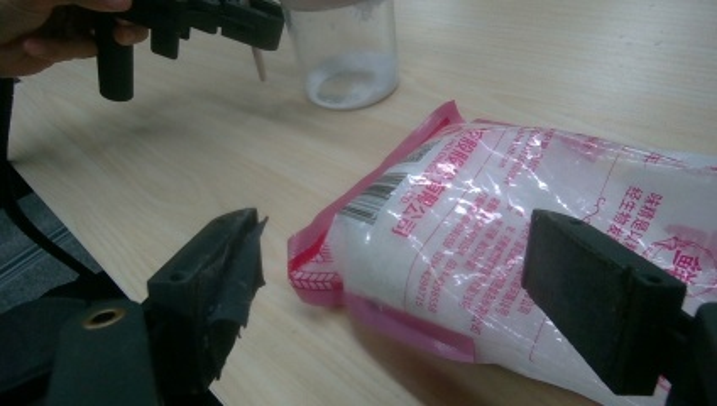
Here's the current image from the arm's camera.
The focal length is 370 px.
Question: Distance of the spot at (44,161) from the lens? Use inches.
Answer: approximately 11.7 in

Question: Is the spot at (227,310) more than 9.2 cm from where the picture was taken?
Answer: no

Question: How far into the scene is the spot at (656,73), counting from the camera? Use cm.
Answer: approximately 25.9 cm

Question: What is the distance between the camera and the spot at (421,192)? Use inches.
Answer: approximately 5.8 in

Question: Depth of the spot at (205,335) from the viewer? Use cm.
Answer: approximately 6.7 cm

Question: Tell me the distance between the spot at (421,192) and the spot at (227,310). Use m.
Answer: approximately 0.095 m

